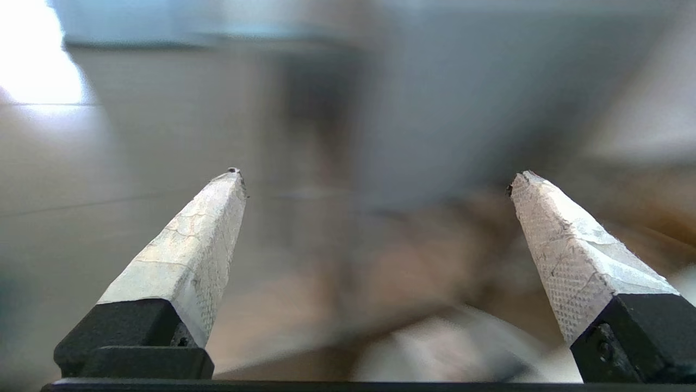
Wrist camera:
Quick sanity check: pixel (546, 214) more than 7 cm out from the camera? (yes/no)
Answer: yes
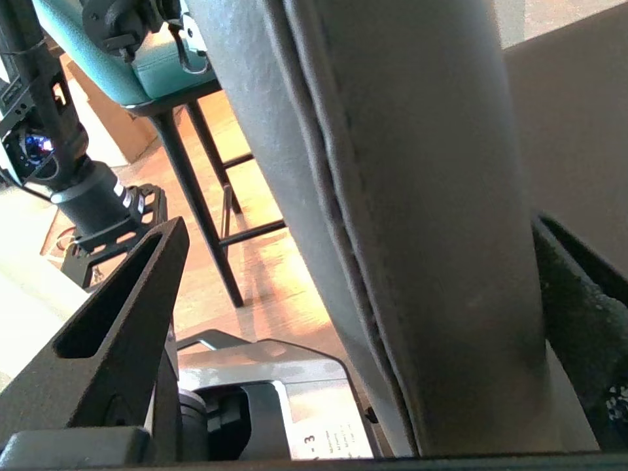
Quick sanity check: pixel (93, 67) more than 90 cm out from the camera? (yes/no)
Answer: no
